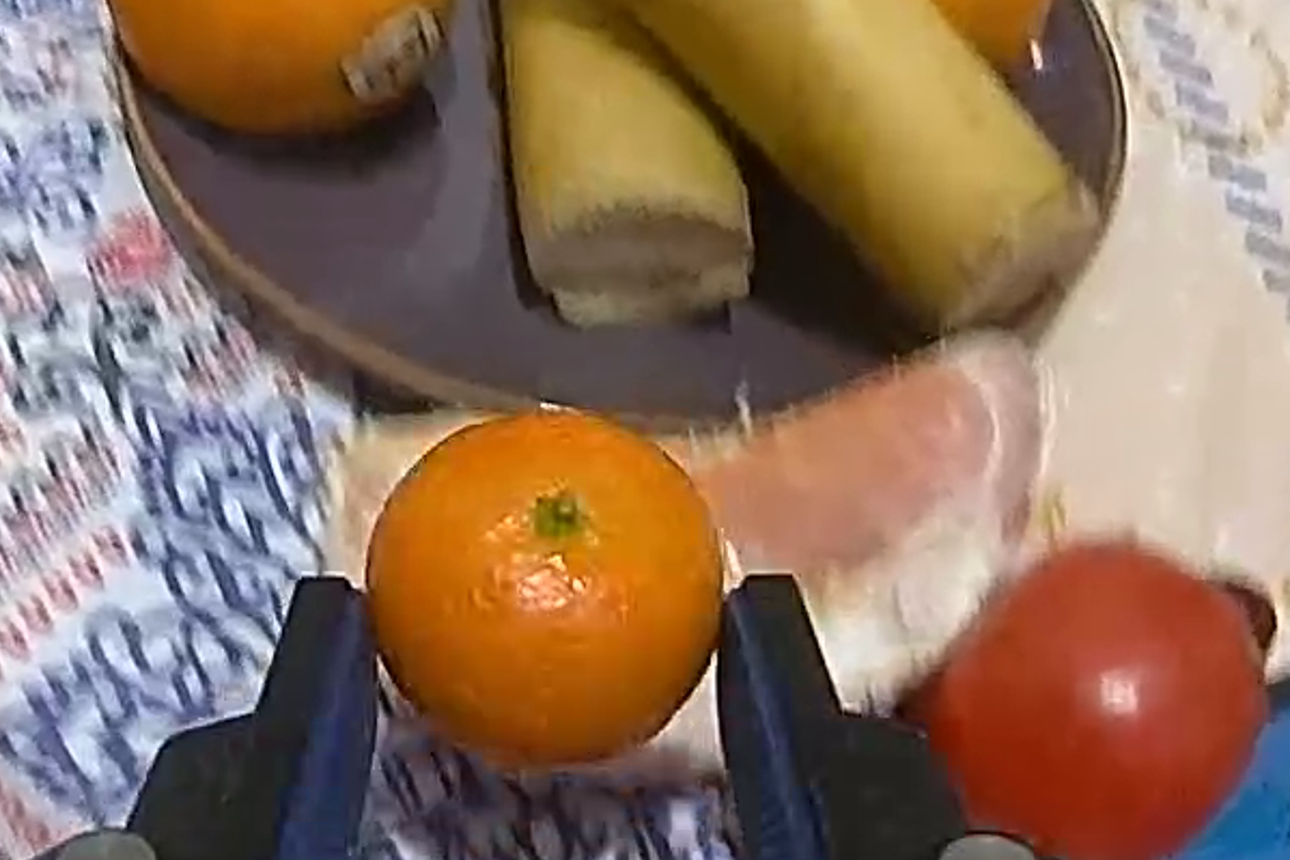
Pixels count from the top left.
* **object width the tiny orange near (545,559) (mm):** 31
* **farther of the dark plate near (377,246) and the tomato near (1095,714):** dark plate
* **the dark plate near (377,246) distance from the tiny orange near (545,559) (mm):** 112
